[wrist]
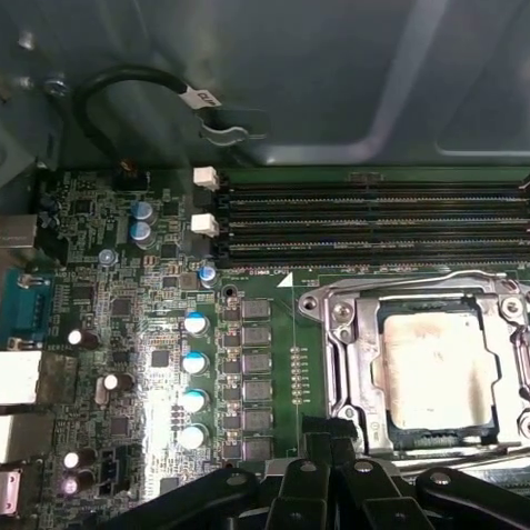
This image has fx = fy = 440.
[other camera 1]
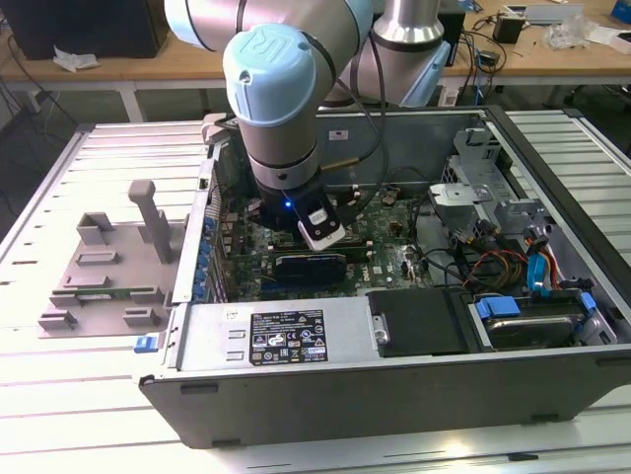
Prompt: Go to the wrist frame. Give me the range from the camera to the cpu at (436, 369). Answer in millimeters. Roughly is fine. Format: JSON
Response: {"answer_mm": 170}

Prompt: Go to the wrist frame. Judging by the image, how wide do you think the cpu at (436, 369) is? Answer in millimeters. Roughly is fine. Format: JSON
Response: {"answer_mm": 47}

